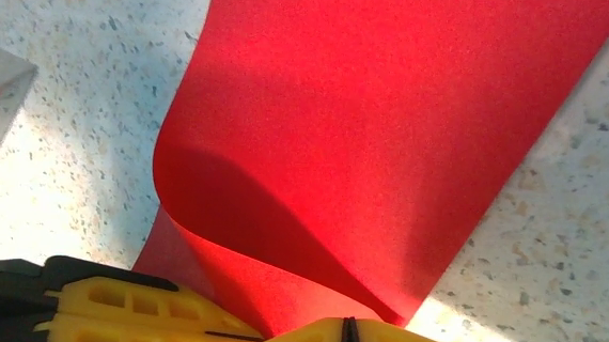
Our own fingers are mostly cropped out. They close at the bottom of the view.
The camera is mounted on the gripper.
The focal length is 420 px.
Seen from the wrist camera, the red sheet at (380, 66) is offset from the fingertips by 0.7 cm right.
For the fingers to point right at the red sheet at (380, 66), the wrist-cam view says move up.
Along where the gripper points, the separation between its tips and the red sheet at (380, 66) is 3.2 cm.
